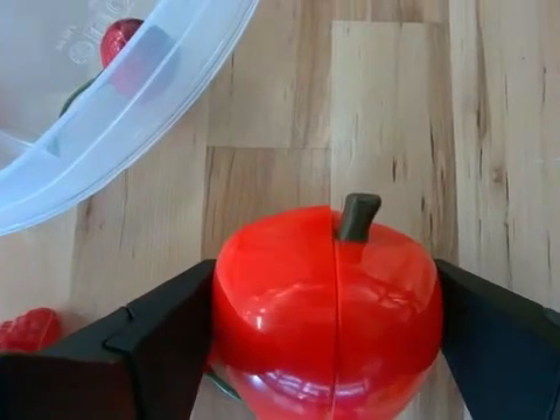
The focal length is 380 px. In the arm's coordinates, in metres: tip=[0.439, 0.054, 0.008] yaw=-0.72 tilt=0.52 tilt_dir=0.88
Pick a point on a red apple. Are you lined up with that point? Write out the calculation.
Red apple: at (327, 309)
Where the gripper would land: (330, 279)
Gap right in the image: about -0.003 m
Gap up in the image: about -0.005 m
Image right, in the arm's axes = (cos(yaw), sin(yaw)) = (cos(-0.72), sin(-0.72)) = (0.752, -0.659)
Image up, in the arm's axes = (-sin(yaw), cos(yaw)) = (0.659, 0.752)
Move = gap right * image right + gap up * image up = -0.003 * (0.752, -0.659) + (-0.005) * (0.659, 0.752) = (-0.006, -0.002) m
Target = tip + move = (0.439, 0.054) + (-0.006, -0.002) = (0.433, 0.052) m
Distance to move = sqrt((-0.006)^2 + (-0.002)^2) = 0.006 m
Lined up (within 0.02 m)? 0.006 < 0.02, so yes
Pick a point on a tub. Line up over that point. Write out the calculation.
Tub: at (95, 128)
Where the gripper would land: (330, 279)
Gap right in the image: about -0.055 m
Gap up in the image: about 0.034 m
Image right, in the arm's axes = (cos(yaw), sin(yaw)) = (cos(-0.72), sin(-0.72)) = (0.752, -0.659)
Image up, in the arm's axes = (-sin(yaw), cos(yaw)) = (0.659, 0.752)
Move = gap right * image right + gap up * image up = -0.055 * (0.752, -0.659) + 0.034 * (0.659, 0.752) = (-0.019, 0.062) m
Target = tip + move = (0.439, 0.054) + (-0.019, 0.062) = (0.420, 0.116) m
Distance to move = sqrt((-0.019)^2 + 0.062^2) = 0.065 m
Lined up to begin with (within 0.02 m)? 0.065 >= 0.02, so no
